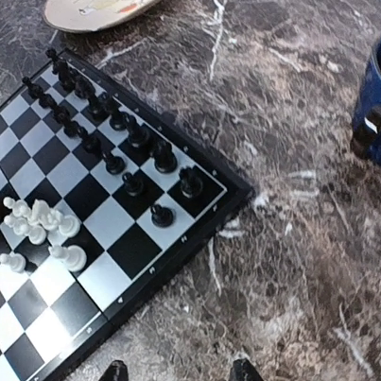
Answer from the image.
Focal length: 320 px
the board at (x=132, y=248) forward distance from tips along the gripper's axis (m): 0.138
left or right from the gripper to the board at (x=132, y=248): left
